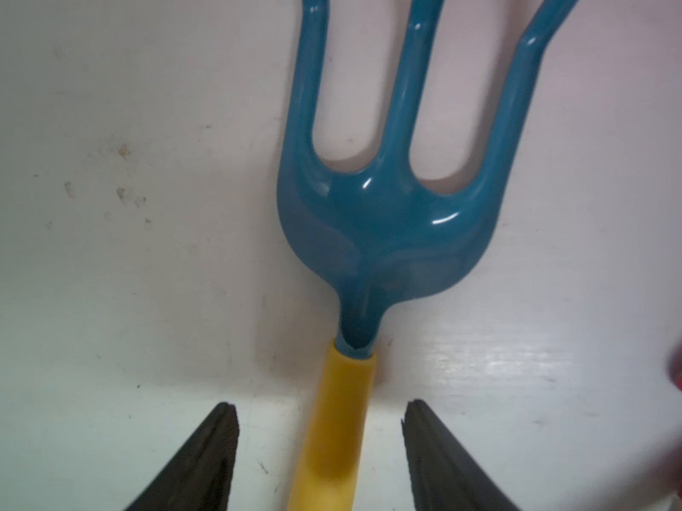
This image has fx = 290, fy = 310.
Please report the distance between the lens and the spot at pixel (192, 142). 3.8 in
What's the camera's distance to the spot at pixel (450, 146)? 3.6 in
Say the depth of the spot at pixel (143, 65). 3.7 in
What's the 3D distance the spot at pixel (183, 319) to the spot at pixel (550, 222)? 5.3 in
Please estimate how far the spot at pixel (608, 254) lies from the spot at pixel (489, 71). 2.6 in
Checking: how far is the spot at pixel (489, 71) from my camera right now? 3.5 in
